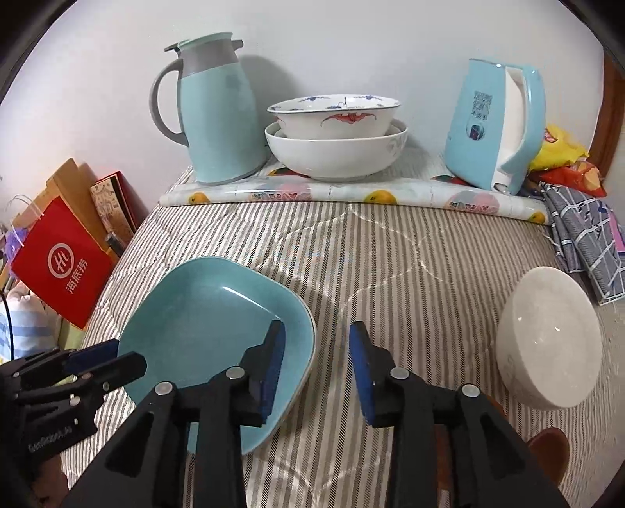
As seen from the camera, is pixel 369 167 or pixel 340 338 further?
pixel 369 167

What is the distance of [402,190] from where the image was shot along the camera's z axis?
0.859 ft

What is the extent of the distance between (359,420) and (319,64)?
466 mm

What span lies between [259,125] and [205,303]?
0.935 feet

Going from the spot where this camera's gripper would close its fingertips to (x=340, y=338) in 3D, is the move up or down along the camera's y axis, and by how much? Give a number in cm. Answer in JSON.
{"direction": "down", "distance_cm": 2.1}

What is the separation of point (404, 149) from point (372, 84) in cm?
13.2

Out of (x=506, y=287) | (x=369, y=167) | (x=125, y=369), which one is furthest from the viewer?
(x=369, y=167)

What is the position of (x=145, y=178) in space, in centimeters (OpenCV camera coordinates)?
(-45.4, -23.2, 48.8)

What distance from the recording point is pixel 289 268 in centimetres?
23.4

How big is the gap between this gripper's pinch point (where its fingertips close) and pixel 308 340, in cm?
3.2

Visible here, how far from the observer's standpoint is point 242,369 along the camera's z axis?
0.256 feet

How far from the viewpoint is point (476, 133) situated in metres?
0.24

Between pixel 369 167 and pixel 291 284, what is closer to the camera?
pixel 291 284

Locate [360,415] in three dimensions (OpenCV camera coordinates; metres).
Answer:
(0.031, 0.108, 0.148)

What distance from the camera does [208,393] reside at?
0.212 ft

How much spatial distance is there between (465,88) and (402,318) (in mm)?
333

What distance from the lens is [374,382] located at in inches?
2.93

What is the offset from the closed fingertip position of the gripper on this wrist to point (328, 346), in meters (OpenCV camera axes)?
(0.008, 0.027, 0.054)

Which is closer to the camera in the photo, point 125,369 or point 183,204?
point 125,369

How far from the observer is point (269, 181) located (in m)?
0.30

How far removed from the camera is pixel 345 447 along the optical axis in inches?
5.27

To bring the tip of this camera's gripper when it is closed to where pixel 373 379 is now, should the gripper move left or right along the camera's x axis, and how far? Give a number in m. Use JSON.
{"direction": "right", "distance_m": 0.019}

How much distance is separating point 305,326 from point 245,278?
0.07 meters

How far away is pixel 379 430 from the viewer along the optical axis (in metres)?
0.14

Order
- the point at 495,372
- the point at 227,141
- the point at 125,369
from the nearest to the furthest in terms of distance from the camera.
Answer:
the point at 125,369
the point at 495,372
the point at 227,141

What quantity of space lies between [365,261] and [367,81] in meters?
0.31

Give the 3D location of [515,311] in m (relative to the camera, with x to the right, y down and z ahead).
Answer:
(0.139, 0.031, 0.123)
